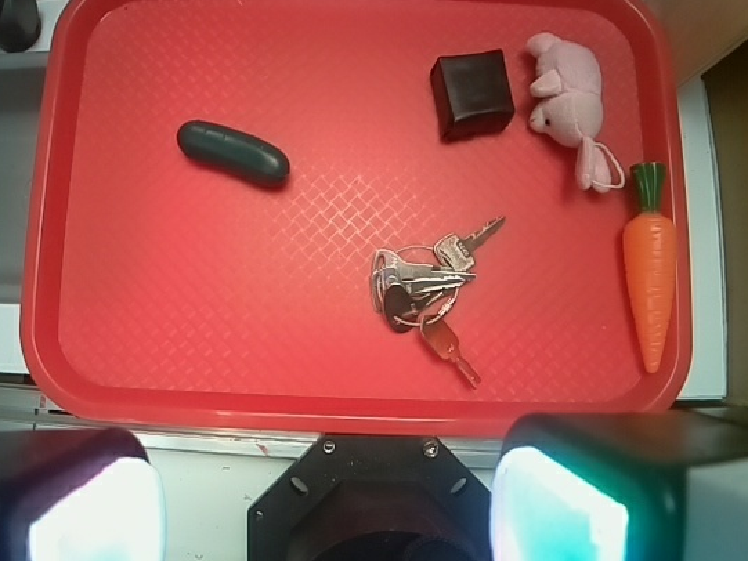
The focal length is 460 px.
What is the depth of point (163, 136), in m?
0.300
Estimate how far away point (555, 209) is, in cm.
29.0
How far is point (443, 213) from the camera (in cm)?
29.1
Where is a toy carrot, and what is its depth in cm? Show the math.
Location: (650, 267)
Edges: (624, 267), (675, 267)
Size in pixels = 675 − 624 = 51 px
True size ≈ 2.9 cm
Distance = focal length × true size / size in pixels = 460 × 2.9 / 51 = 26.2 cm
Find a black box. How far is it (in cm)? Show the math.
Location: (473, 91)
Edges: (464, 54), (479, 134)
Size in pixels = √((479 − 464)² + (134 − 54)²) = 81 px
True size ≈ 5.0 cm
Distance = focal length × true size / size in pixels = 460 × 5.0 / 81 = 28.4 cm
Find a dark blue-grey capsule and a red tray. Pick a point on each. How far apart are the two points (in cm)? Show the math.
Dark blue-grey capsule: at (234, 154), depth ≈ 28.3 cm
Red tray: at (170, 354), depth ≈ 28.7 cm
Gap in the image plane ≈ 13.2 cm
Depth gap = 28.7 − 28.3 = 0.4 cm
Total distance = √(gap in the image plane² + depth gap²) = √(13.2² + 0.4²) = 13.2 cm
